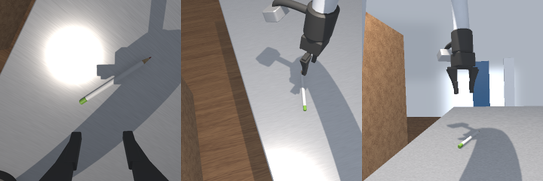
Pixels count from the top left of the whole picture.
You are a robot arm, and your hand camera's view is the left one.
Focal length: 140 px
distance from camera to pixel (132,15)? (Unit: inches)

About 8 in from the camera.

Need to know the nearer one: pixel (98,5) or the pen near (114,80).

Pixel (98,5) is the nearer one.

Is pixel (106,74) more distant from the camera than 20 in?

No

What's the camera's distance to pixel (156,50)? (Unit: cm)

About 21 cm.

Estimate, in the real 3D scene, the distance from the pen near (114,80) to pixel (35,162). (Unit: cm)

I'd say 26 cm.

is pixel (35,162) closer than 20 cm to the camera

No

